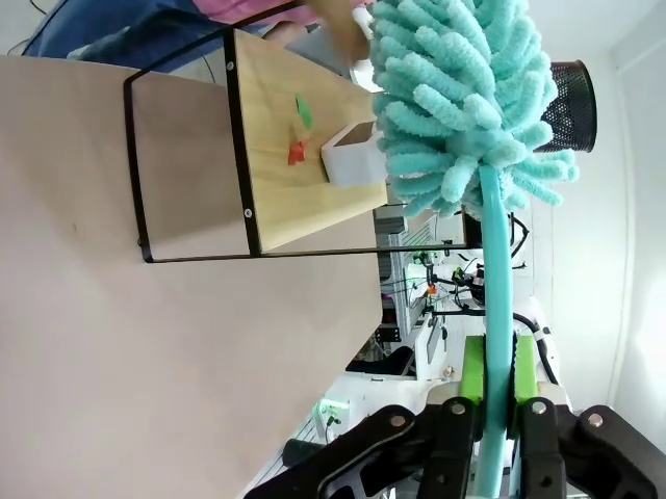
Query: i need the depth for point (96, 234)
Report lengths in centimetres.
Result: Maybe 35.1 centimetres.
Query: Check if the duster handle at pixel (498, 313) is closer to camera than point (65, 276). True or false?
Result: True.
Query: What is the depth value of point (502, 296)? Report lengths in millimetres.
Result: About 119 millimetres from the camera.
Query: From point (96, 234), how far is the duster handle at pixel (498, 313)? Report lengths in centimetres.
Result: roughly 39.9 centimetres
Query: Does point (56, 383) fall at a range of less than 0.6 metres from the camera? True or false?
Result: True.
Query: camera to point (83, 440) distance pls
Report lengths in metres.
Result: Approximately 0.309 metres.
